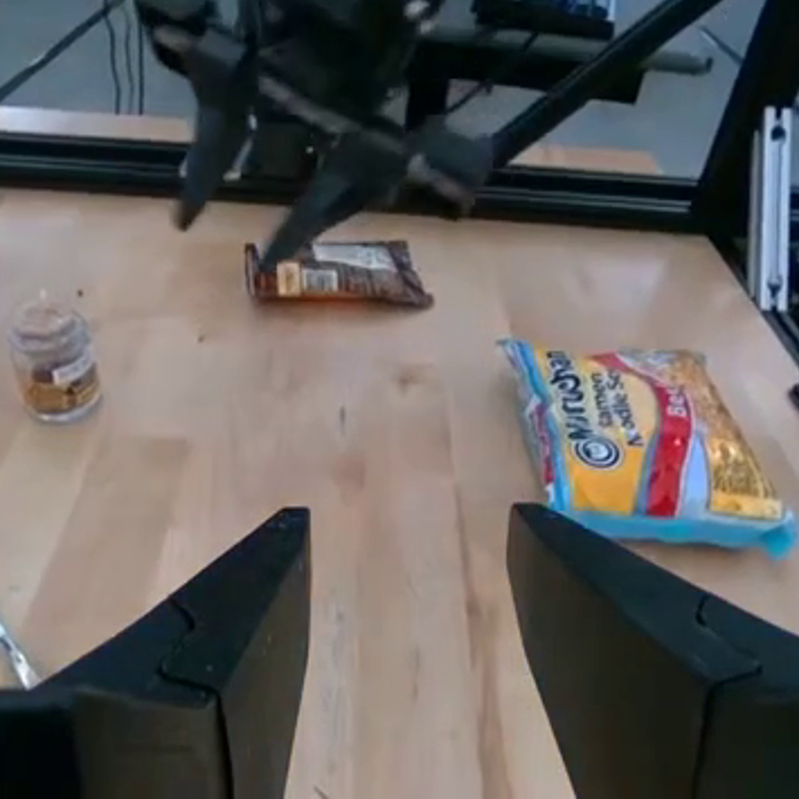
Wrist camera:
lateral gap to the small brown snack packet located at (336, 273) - left by 12 millimeters
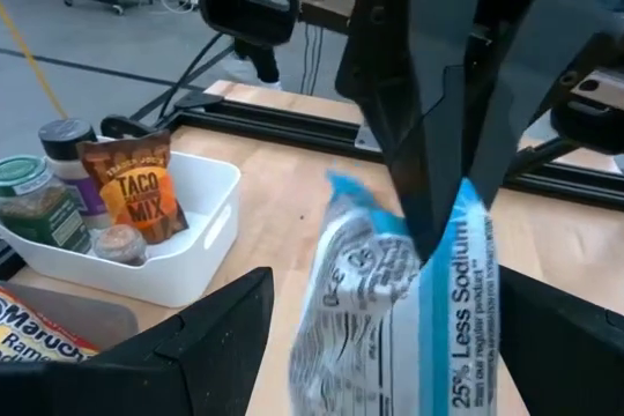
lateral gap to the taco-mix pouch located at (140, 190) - left by 201 millimeters
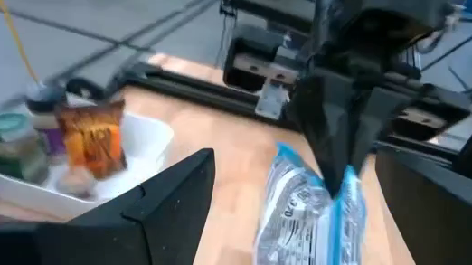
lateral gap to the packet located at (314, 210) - right by 17 millimeters
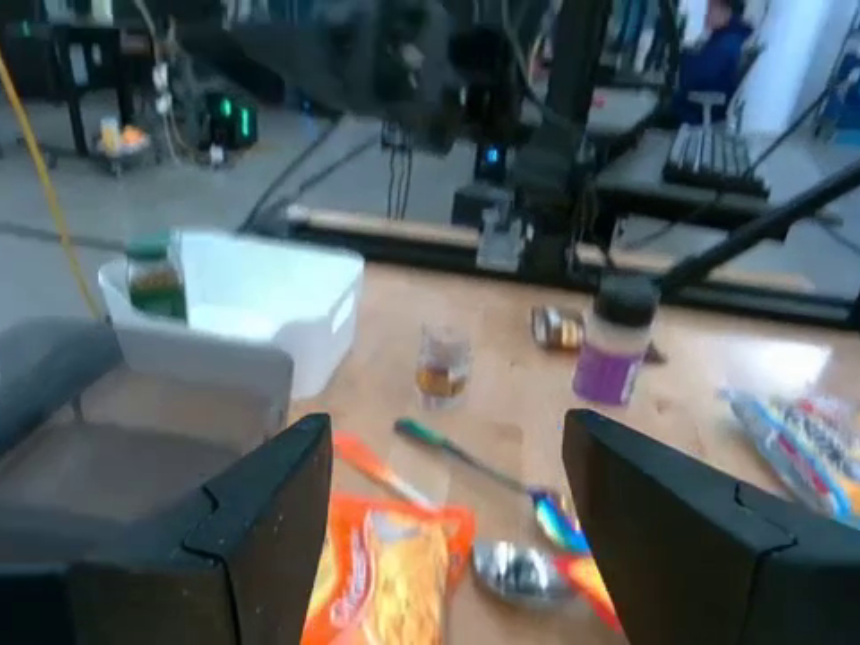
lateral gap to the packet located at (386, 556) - left by 13 millimeters
